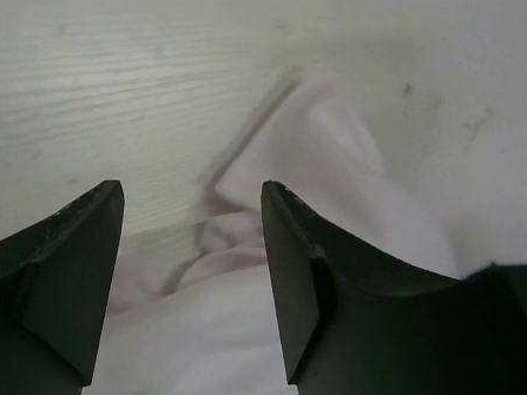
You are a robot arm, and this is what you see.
The Euclidean distance from the gripper fingertips to the white garment at <191, 347> is 11cm.
